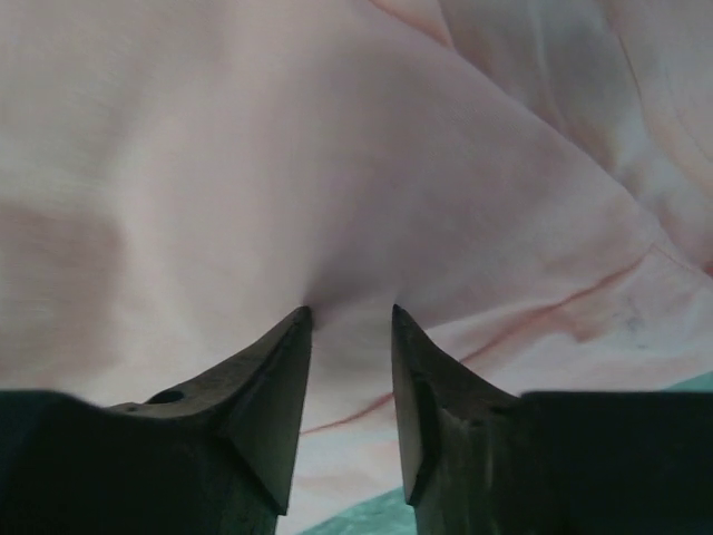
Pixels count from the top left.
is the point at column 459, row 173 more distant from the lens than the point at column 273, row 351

Yes

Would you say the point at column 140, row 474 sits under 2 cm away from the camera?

No

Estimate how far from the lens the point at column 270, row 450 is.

Around 9 cm

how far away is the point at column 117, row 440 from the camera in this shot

Around 4 cm

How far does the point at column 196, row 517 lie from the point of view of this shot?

Around 6 cm

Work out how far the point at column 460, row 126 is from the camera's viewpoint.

Around 12 cm

